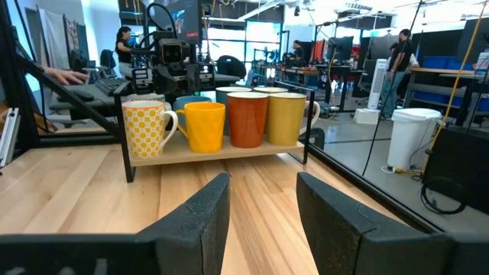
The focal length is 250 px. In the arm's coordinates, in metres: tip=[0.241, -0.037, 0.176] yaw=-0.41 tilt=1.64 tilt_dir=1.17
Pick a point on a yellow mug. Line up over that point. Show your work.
Yellow mug: pixel (204, 114)
Spot straight below the gripper: below the image
Offset right in the image ≈ -0.087 m
Offset up in the image ≈ 0.396 m
Image right, in the arm's axes = (cos(yaw), sin(yaw)) = (cos(-0.41), sin(-0.41)) = (0.917, -0.399)
Image up, in the arm's axes = (-sin(yaw), cos(yaw)) = (0.399, 0.917)
Move = offset right × image right + offset up × image up = -0.087 × (0.917, -0.399) + 0.396 × (0.399, 0.917) = (0.078, 0.398) m
New position = tip + move = (0.241, -0.037) + (0.078, 0.398) = (0.319, 0.361) m
Distance to move = √(0.078² + 0.398²) = 0.406 m
Lined up before the move (within 0.02 m)? 0.406 ≥ 0.02, so no
